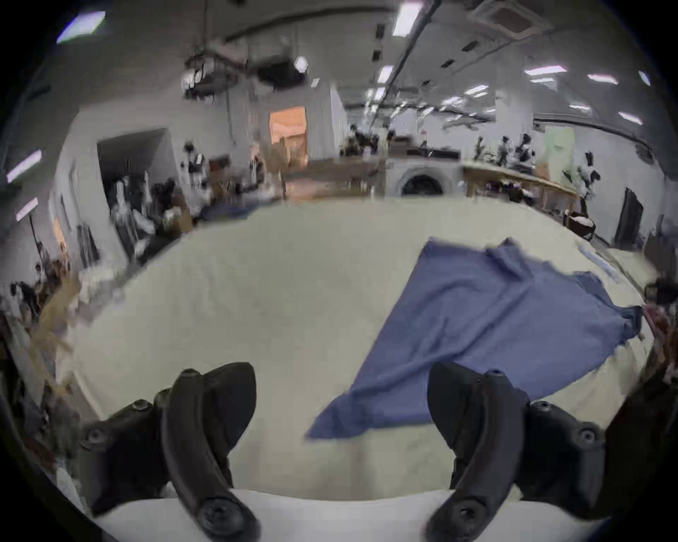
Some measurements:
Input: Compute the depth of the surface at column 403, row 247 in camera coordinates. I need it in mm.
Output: Estimated at 520 millimeters.
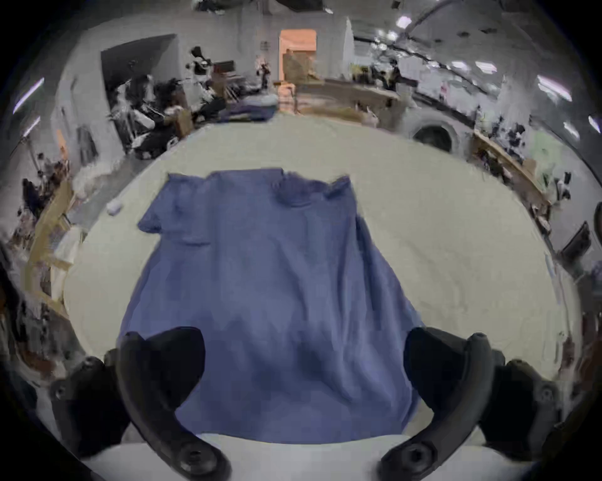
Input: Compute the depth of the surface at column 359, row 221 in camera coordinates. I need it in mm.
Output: Estimated at 279 millimeters.
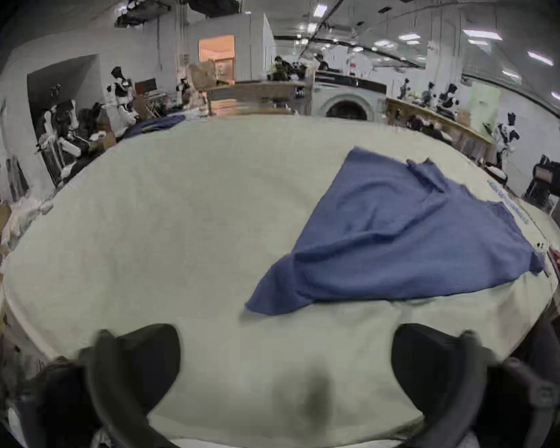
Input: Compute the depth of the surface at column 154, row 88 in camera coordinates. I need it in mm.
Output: Estimated at 3513 millimeters.
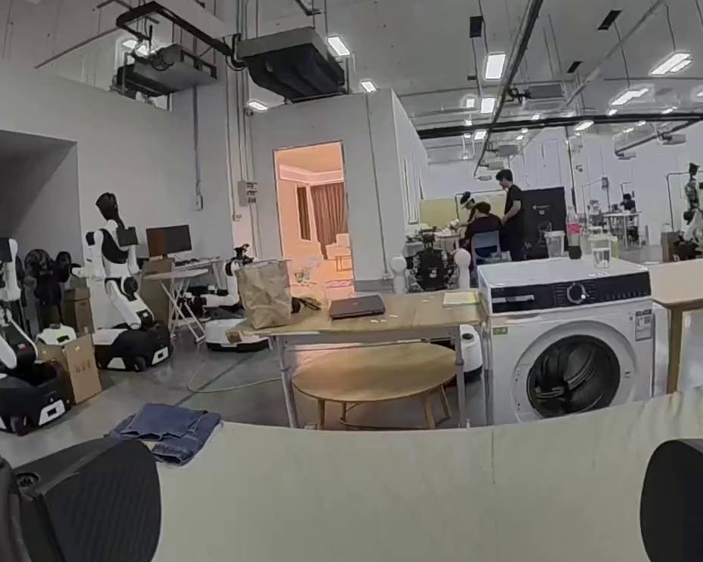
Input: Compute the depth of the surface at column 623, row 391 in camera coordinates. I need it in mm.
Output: Estimated at 1297 millimeters.
